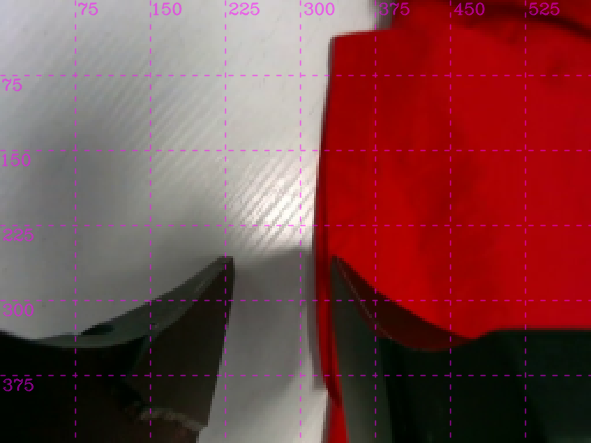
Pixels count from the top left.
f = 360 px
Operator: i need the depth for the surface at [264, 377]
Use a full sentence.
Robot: The range from the camera to the surface at [264, 377] is 15.9 cm.
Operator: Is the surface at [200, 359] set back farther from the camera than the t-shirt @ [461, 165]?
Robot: no
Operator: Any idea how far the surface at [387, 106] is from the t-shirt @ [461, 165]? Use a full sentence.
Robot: distance from the surface at [387, 106] to the t-shirt @ [461, 165] is roughly 4.2 cm
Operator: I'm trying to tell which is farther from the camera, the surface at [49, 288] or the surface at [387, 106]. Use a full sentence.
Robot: Between the surface at [49, 288] and the surface at [387, 106], the object deeper in the scene is the surface at [387, 106].
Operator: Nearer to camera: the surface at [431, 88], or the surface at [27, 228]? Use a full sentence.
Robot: Weighing the surface at [431, 88] against the surface at [27, 228] for camera distance, the nearer is the surface at [27, 228].
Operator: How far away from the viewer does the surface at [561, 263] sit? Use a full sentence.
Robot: The distance from the camera to the surface at [561, 263] is 17.5 cm.
